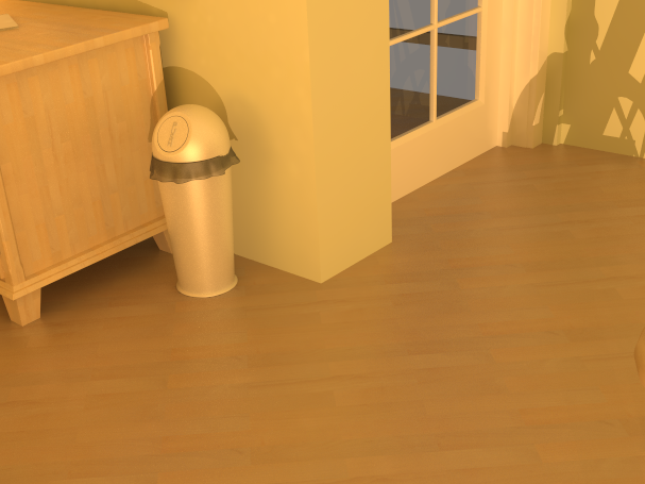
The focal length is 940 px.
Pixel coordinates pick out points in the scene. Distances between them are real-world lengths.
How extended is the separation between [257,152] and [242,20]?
0.37 m

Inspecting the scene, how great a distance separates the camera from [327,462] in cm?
198

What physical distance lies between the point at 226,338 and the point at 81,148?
0.69 meters

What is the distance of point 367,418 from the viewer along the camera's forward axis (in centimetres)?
212

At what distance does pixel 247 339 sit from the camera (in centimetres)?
246

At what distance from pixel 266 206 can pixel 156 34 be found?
58 centimetres

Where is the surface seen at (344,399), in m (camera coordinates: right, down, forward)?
(0.05, 0.37, 2.19)

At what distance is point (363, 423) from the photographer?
6.90ft

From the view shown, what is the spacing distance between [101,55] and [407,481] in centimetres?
145

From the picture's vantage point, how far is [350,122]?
105 inches

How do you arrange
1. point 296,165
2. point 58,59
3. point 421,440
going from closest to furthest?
point 421,440
point 58,59
point 296,165

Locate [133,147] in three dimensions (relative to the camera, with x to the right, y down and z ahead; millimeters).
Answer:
(-559, -280, 2774)

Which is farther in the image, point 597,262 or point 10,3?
point 10,3

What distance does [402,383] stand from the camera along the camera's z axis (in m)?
2.24

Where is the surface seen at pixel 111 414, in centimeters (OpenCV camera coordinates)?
(-50, 41, 217)

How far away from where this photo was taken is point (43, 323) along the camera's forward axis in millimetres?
2591

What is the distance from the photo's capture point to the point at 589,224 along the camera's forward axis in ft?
9.87

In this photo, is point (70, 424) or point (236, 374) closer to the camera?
point (70, 424)

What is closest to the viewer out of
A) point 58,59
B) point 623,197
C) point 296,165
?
point 58,59

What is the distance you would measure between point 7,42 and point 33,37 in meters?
0.07

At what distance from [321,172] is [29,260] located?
848mm

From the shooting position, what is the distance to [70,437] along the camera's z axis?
2.09m
